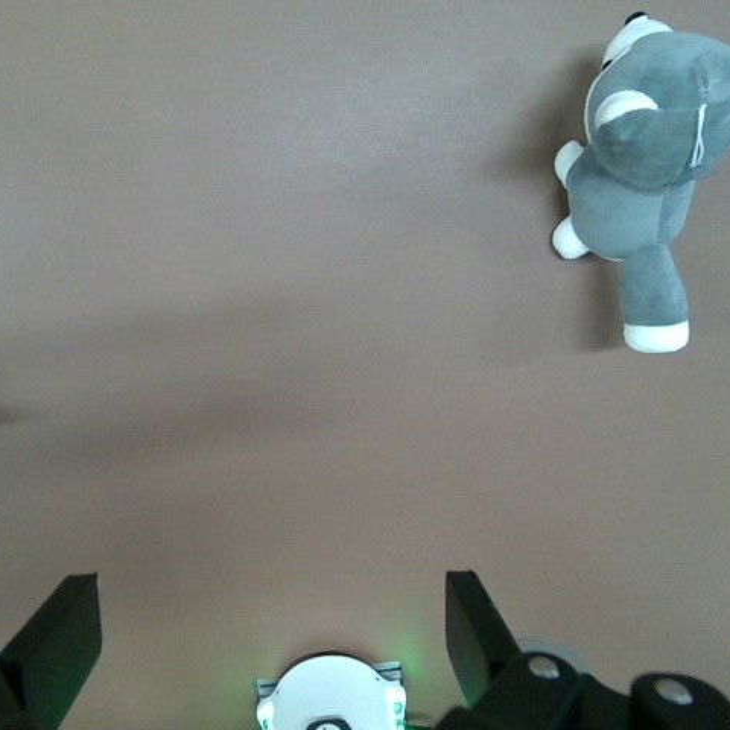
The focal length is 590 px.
I need the distance from the fingertips to the husky plush at pixel 676,98. Report lengths in millimetres.

That's about 450 mm.

